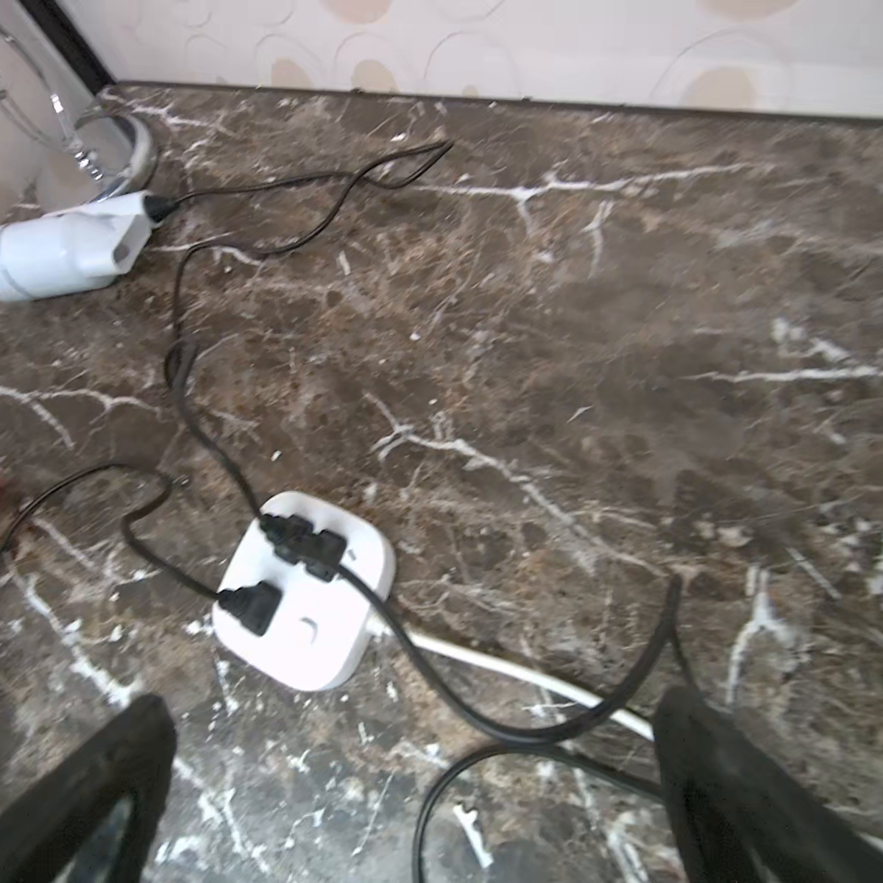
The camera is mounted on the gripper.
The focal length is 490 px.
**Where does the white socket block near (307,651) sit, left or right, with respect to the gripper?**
From what I can see, left.

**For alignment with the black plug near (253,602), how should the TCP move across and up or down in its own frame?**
Move the gripper 9.6 cm to the left and 12.5 cm down.

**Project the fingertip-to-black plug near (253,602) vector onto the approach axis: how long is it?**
16.0 cm forward.

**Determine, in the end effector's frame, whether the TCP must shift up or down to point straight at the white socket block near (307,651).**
Go down.

